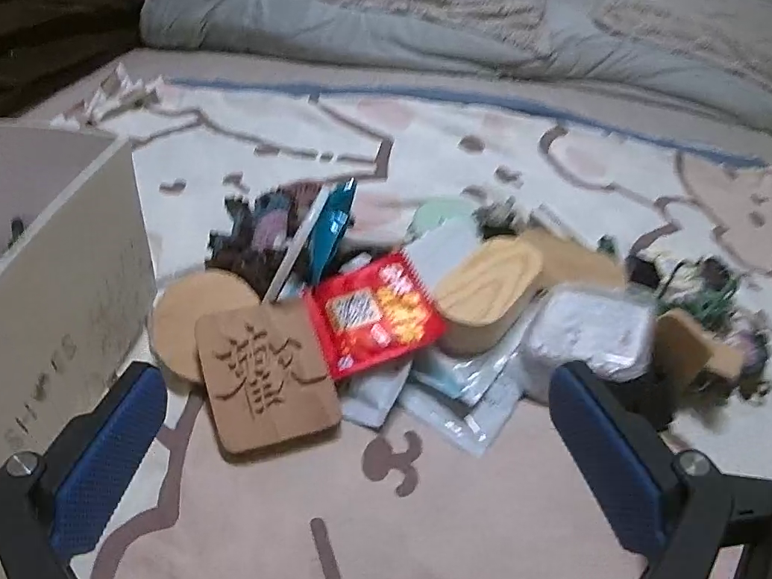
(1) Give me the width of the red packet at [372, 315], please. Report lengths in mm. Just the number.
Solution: 64
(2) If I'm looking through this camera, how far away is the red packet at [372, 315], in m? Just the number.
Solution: 0.244
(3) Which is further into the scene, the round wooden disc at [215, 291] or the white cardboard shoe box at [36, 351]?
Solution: round wooden disc
